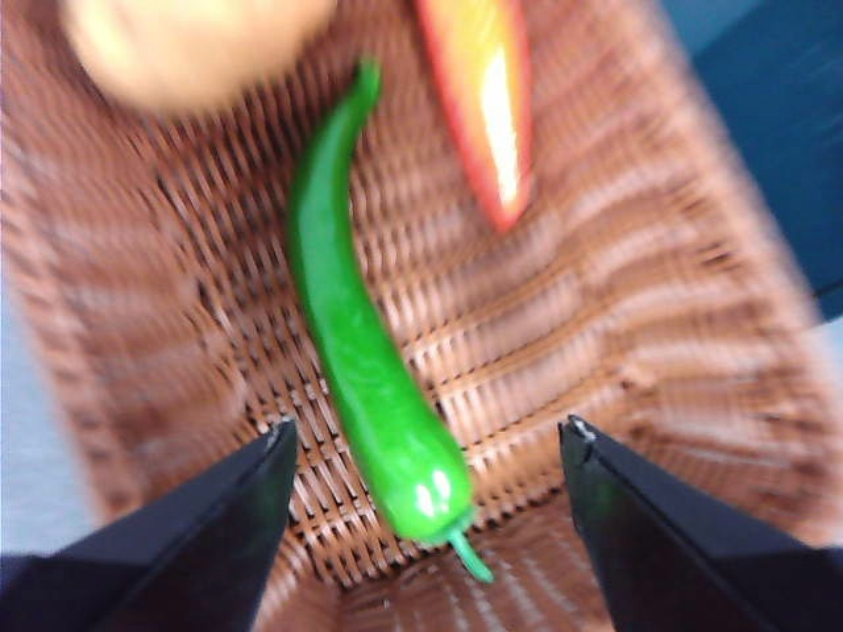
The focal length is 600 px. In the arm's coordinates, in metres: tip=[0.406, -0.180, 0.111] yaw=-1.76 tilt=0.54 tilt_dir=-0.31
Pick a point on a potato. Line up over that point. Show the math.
Potato: at (165, 55)
Spot straight below the gripper: (419, 433)
Offset right in the image ~ -0.077 m
Offset up in the image ~ 0.113 m
Image right, in the arm's axes = (cos(yaw), sin(yaw)) = (cos(-1.76), sin(-1.76)) = (-0.188, -0.982)
Image up, in the arm's axes = (-sin(yaw), cos(yaw)) = (0.982, -0.188)
Move = offset right * image right + offset up * image up = -0.077 * (-0.188, -0.982) + 0.113 * (0.982, -0.188) = (0.125, 0.054) m
New position = tip + move = (0.406, -0.180) + (0.125, 0.054) = (0.531, -0.126) m
Distance to move = sqrt(0.125**2 + 0.054**2) = 0.136 m
Already lined up (within 0.02 m)? 0.136 >= 0.02, so no
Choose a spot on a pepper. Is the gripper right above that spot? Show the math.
Pepper: at (408, 457)
Spot straight below the gripper: (419, 433)
Offset right in the image ~ -0.004 m
Offset up in the image ~ -0.007 m
Image right, in the arm's axes = (cos(yaw), sin(yaw)) = (cos(-1.76), sin(-1.76)) = (-0.188, -0.982)
Image up, in the arm's axes = (-sin(yaw), cos(yaw)) = (0.982, -0.188)
Move = offset right * image right + offset up * image up = -0.004 * (-0.188, -0.982) + (-0.007) * (0.982, -0.188) = (-0.006, 0.005) m
New position = tip + move = (0.406, -0.180) + (-0.006, 0.005) = (0.400, -0.175) m
Distance to move = sqrt((-0.006)**2 + 0.005**2) = 0.008 m
Lined up (within 0.02 m)? 0.008 < 0.02, so yes
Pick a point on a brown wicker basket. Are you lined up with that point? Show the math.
Brown wicker basket: at (639, 306)
Spot straight below the gripper: (419, 433)
Offset right in the image ~ 0.081 m
Offset up in the image ~ 0.044 m
Image right, in the arm's axes = (cos(yaw), sin(yaw)) = (cos(-1.76), sin(-1.76)) = (-0.188, -0.982)
Image up, in the arm's axes = (-sin(yaw), cos(yaw)) = (0.982, -0.188)
Move = offset right * image right + offset up * image up = 0.081 * (-0.188, -0.982) + 0.044 * (0.982, -0.188) = (0.028, -0.088) m
New position = tip + move = (0.406, -0.180) + (0.028, -0.088) = (0.434, -0.268) m
Distance to move = sqrt(0.028**2 + (-0.088)**2) = 0.092 m
Lined up (within 0.02 m)? 0.092 >= 0.02, so no
